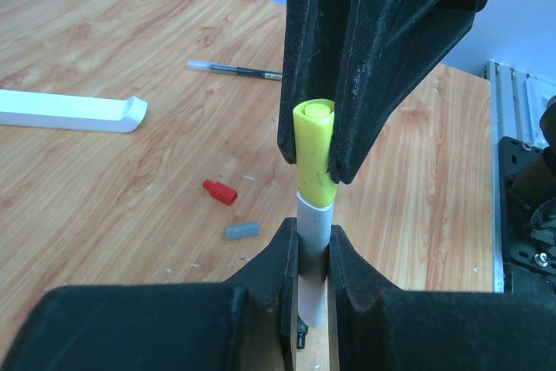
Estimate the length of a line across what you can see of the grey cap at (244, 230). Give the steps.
Actual size ≈ 3.2 cm
Opposite edges: (224, 233), (259, 228)
Size in pixels = √((259 − 224)² + (233 − 228)²) = 35 px
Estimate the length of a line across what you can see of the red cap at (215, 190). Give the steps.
Actual size ≈ 3.7 cm
Opposite edges: (202, 183), (235, 200)
Size in pixels = √((235 − 202)² + (200 − 183)²) = 37 px
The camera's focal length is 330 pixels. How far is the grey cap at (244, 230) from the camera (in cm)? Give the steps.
Distance = focal length × actual size ÷ size in pixels = 330 × 3.2 ÷ 35 = 30.2 cm
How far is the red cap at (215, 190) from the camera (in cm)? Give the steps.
Distance = focal length × actual size ÷ size in pixels = 330 × 3.7 ÷ 37 = 33.0 cm
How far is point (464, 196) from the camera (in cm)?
39.2
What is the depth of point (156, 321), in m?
0.032
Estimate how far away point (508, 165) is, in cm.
42.6
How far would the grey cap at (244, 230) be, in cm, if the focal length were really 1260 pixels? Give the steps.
Distance = focal length × actual size ÷ size in pixels = 1260 × 3.2 ÷ 35 = 115.2 cm
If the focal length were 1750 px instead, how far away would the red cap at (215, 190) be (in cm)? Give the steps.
Distance = focal length × actual size ÷ size in pixels = 1750 × 3.7 ÷ 37 = 175.0 cm
